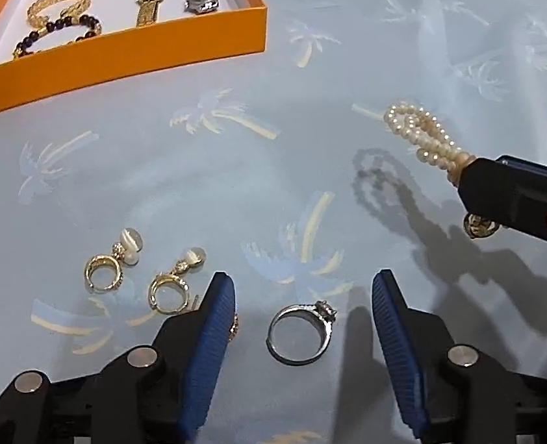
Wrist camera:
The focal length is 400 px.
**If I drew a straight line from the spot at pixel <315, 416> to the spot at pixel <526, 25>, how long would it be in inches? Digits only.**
14.9

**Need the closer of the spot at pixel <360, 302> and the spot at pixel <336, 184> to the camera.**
spot at pixel <360, 302>

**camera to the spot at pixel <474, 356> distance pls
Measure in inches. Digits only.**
2.9

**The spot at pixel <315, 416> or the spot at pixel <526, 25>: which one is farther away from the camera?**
spot at pixel <526, 25>

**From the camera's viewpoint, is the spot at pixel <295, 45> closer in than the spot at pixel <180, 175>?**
nope

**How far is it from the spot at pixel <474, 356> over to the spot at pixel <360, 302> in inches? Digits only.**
2.6

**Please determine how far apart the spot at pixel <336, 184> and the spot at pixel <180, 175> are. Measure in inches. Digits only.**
2.7

